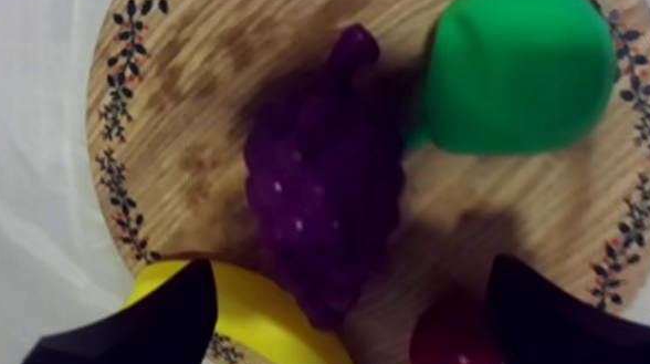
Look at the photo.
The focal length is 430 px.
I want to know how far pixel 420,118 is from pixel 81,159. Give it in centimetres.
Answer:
about 21.5 cm
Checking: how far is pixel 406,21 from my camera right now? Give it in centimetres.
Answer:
about 18.0 cm
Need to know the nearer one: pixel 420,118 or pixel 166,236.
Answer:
pixel 420,118
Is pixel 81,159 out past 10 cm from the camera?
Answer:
yes
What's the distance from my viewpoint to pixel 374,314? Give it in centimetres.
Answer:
about 23.3 cm
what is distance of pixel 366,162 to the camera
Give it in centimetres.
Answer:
about 15.7 cm
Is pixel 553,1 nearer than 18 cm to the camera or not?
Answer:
yes
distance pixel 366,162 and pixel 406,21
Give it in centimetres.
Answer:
about 7.1 cm
